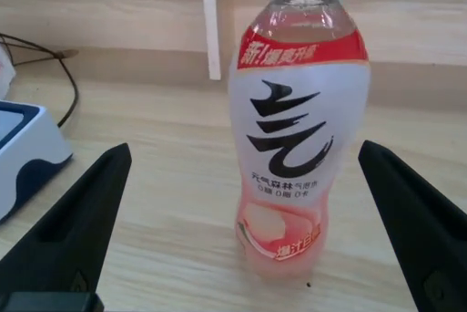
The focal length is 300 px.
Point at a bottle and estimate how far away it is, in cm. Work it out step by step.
Pixel: (294, 156)
Edge pixels: (235, 138), (351, 138)
Size in pixels = 351 - 235 = 116 px
Real size ≈ 5.3 cm
Distance from the camera = focal length · real size / size in pixels = 300 · 5.3 / 116 = 13.7 cm
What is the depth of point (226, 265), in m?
0.240
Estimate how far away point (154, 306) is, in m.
0.222
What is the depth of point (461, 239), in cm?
7.7
